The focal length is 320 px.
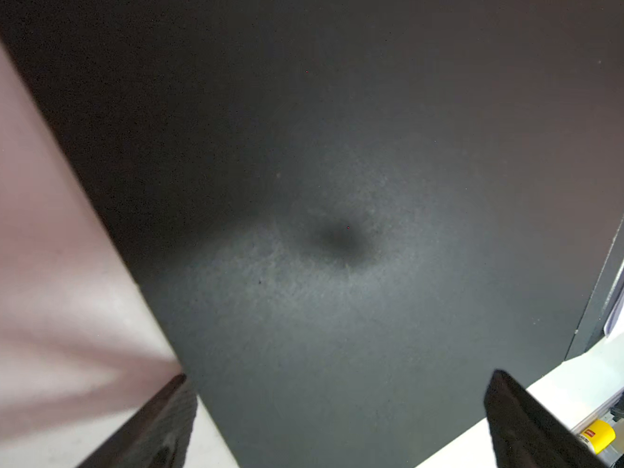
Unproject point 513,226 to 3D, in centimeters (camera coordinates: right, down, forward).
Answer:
(8.9, -0.3, 13.2)

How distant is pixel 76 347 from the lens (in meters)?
0.085

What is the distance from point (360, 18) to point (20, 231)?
84 millimetres

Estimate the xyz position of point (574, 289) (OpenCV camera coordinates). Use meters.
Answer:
(0.168, 0.033, 0.190)

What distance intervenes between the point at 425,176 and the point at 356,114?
3.4 centimetres

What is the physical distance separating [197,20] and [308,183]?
4.2 centimetres

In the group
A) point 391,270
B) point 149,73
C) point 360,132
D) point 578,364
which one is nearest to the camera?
point 149,73

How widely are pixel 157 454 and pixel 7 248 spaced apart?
2.18 inches

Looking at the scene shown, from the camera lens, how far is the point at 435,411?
187 millimetres

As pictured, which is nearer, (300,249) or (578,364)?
(300,249)

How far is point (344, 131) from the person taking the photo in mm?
82

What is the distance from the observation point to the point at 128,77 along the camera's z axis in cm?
6.2

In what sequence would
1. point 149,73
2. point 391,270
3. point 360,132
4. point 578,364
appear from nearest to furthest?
1. point 149,73
2. point 360,132
3. point 391,270
4. point 578,364

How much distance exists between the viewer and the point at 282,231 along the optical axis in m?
0.091

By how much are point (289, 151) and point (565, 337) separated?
25.9cm

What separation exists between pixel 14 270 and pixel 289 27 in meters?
0.075

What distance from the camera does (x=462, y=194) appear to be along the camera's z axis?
110 mm

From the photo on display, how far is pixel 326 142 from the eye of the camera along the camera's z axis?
0.268ft

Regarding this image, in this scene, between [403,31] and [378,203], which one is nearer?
[403,31]

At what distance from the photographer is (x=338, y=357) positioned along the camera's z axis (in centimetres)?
12.7

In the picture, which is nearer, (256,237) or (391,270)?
(256,237)

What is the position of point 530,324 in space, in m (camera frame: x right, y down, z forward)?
(0.134, 0.051, 0.186)

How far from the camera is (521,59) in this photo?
9.2 centimetres
